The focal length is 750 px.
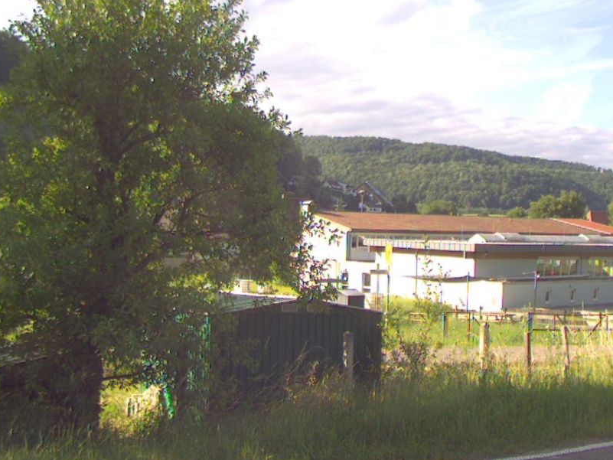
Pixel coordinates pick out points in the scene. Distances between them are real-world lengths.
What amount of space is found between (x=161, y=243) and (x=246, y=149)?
1.28 meters

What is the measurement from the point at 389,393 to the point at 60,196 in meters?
3.46

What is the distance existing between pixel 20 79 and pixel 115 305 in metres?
2.15

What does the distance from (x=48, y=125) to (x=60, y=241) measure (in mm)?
1544

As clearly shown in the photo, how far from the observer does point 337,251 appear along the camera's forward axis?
246 ft

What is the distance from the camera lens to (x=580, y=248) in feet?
216

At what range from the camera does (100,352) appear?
5.68 metres

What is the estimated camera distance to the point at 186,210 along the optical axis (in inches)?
297

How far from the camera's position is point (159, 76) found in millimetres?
6221

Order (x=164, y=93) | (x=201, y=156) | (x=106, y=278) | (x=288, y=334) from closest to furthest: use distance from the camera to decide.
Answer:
(x=106, y=278) < (x=164, y=93) < (x=201, y=156) < (x=288, y=334)

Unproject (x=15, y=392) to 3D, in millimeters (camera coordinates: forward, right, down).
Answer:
(6860, -2737, 1458)

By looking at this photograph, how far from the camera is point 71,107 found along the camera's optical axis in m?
6.75

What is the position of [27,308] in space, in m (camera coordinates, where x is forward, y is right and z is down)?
(7.06, -2.69, 0.73)

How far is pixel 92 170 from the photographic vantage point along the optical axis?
719 cm

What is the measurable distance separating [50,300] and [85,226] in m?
0.97

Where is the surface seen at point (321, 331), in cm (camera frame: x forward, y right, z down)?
(965, 17, 125)

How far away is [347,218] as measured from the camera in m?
75.7

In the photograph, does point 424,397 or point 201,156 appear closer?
point 424,397

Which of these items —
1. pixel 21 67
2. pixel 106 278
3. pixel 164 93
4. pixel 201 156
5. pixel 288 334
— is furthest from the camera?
pixel 288 334

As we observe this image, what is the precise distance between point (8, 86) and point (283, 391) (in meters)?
3.90

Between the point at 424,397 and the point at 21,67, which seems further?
the point at 424,397

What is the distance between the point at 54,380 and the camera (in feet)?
20.5

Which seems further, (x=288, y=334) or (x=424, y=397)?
(x=288, y=334)
